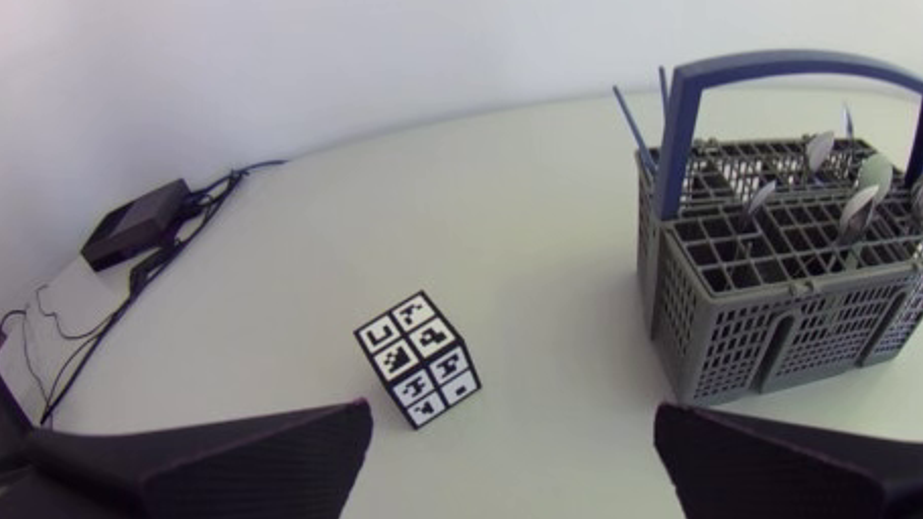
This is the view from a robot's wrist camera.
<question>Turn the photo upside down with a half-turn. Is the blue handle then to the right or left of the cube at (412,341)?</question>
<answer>Left</answer>
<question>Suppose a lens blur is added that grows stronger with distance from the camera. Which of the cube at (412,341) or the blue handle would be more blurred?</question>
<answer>The cube</answer>
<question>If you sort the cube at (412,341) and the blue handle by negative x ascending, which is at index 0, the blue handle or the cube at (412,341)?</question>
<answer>The blue handle</answer>
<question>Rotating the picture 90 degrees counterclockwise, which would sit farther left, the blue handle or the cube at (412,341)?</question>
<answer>The blue handle</answer>
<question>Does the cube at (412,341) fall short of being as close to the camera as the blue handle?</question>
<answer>Yes</answer>
